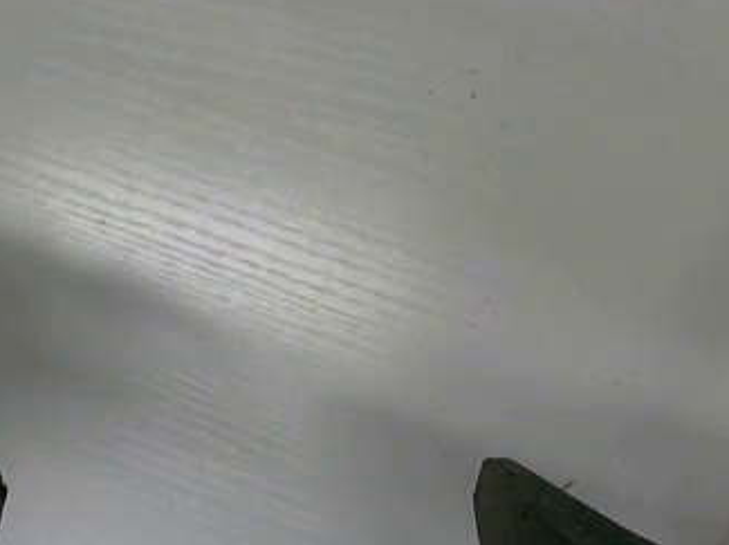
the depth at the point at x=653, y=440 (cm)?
25.6
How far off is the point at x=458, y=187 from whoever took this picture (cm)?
26.9
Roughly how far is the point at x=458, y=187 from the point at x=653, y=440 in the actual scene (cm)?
9.2
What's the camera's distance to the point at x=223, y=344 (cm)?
28.1
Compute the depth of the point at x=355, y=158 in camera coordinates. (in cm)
27.5
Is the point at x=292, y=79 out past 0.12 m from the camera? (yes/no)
Yes
